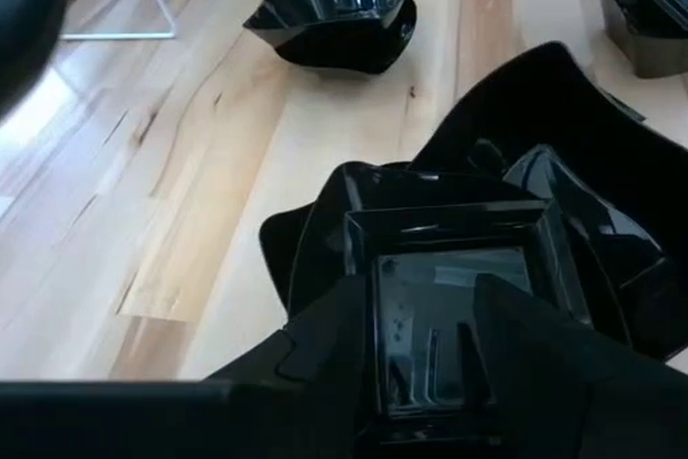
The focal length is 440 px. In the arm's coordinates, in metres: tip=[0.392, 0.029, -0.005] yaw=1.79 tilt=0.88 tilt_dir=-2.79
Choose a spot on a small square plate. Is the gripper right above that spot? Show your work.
Small square plate: pixel (450, 263)
Spot straight below the gripper: (422, 297)
Error right in the image ~ 0.008 m
Error up in the image ~ 0.007 m
Image right, in the arm's axes = (cos(yaw), sin(yaw)) = (cos(1.79), sin(1.79)) = (-0.217, 0.976)
Image up, in the arm's axes = (-sin(yaw), cos(yaw)) = (-0.976, -0.217)
Move = error right * image right + error up * image up = 0.008 * (-0.217, 0.976) + 0.007 * (-0.976, -0.217) = (-0.009, 0.006) m
Goal = tip + move = (0.392, 0.029) + (-0.009, 0.006) = (0.383, 0.035) m
Length of the move = sqrt((-0.009)**2 + 0.006**2) = 0.011 m
Lined up (within 0.02 m)? 0.011 < 0.02, so yes
